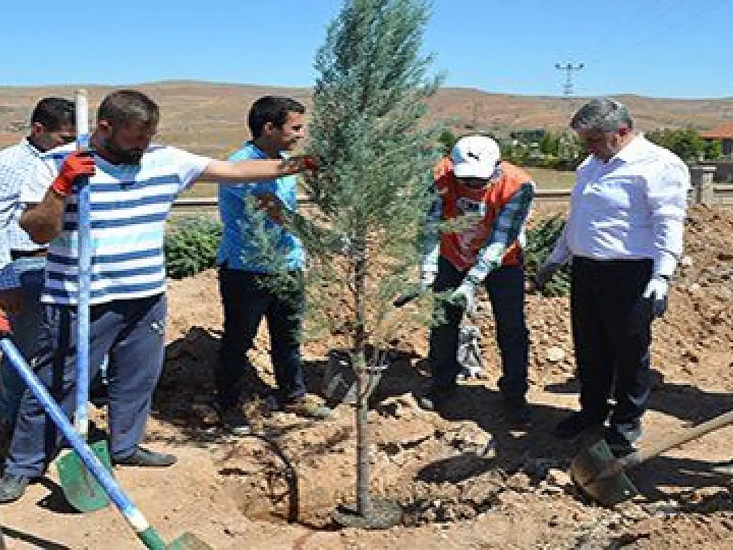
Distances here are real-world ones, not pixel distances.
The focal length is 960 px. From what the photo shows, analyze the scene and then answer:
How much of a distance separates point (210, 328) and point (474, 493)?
2.90 metres

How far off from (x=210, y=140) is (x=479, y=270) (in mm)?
42160

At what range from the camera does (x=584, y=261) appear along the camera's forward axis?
16.4ft

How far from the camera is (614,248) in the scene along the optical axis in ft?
15.7

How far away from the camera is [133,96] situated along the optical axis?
4374mm

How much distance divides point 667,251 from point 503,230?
0.96 meters

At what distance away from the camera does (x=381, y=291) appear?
437cm

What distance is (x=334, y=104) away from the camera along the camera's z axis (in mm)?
4058

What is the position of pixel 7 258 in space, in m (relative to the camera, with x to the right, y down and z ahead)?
(-1.84, -0.08, 4.97)

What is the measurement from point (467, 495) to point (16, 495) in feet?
7.13

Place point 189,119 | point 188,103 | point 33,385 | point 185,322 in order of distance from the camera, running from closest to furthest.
point 33,385
point 185,322
point 189,119
point 188,103

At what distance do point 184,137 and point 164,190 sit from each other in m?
44.9

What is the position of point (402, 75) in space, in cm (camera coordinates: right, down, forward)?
(15, -84, 406)

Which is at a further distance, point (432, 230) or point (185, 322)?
point (185, 322)

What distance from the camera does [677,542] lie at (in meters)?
3.75

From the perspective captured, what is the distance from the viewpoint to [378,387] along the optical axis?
643 cm

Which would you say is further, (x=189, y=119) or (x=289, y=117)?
(x=189, y=119)

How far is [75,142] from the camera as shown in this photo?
501cm

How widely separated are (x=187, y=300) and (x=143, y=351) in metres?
3.22

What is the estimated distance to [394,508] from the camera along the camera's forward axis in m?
4.81

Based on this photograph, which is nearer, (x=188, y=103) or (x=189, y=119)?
(x=189, y=119)

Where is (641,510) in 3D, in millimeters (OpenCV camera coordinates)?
(1263, 1084, 4393)

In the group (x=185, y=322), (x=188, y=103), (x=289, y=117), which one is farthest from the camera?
(x=188, y=103)
